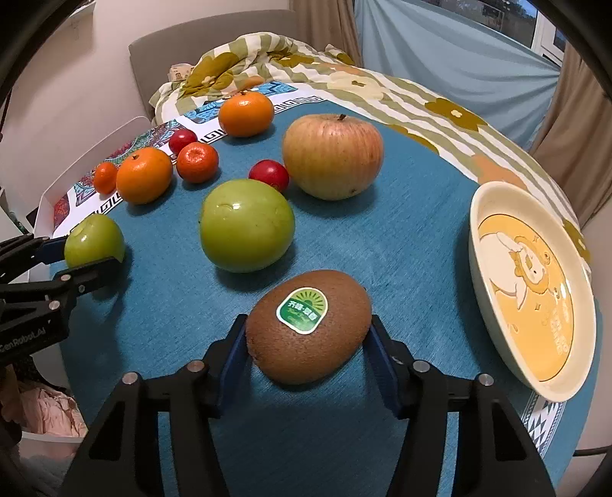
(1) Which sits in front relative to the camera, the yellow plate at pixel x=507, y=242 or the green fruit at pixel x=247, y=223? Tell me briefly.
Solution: It's the green fruit.
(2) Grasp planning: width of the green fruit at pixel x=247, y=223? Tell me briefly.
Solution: I'd put it at 5.1 cm.
